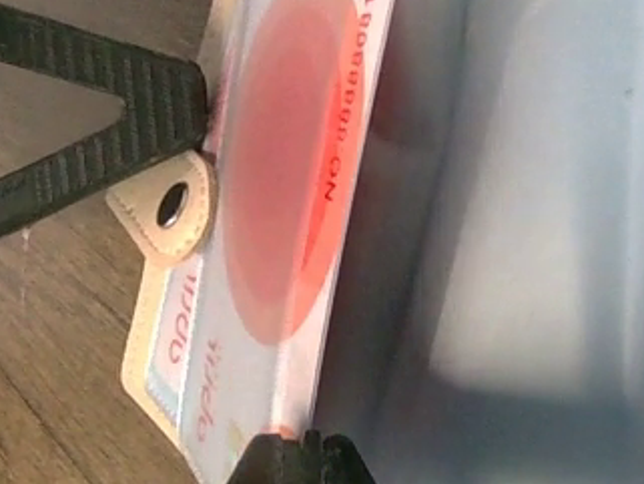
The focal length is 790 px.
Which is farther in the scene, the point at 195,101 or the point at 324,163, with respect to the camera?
the point at 195,101

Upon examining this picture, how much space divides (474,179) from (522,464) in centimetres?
3.7

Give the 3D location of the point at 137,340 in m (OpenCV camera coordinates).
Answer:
(-0.042, 0.022, 0.176)

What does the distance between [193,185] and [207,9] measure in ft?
0.150

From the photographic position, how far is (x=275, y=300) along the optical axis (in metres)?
0.114

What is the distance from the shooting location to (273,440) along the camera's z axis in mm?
92

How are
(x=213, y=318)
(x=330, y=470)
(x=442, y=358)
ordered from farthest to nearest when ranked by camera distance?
(x=213, y=318), (x=442, y=358), (x=330, y=470)

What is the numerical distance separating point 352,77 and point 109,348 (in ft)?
0.364

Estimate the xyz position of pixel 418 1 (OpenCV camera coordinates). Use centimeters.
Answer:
(1.4, -3.5, 11.4)

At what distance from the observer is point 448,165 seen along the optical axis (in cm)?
11.0

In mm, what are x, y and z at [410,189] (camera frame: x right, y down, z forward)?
(13, -8, 114)

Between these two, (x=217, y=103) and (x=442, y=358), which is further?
(x=217, y=103)

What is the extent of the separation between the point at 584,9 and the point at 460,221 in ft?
0.104

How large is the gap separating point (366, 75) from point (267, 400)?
47mm

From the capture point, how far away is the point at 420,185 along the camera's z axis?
4.47 inches

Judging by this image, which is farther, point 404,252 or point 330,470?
point 404,252

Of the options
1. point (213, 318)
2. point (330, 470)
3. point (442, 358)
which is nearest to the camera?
point (330, 470)

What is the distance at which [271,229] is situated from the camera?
120 mm

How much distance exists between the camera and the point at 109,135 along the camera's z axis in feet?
0.484

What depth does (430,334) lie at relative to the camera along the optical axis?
111 millimetres

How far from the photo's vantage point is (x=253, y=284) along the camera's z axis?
122 millimetres

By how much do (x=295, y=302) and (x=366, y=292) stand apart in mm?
13

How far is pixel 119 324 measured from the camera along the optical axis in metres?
0.186
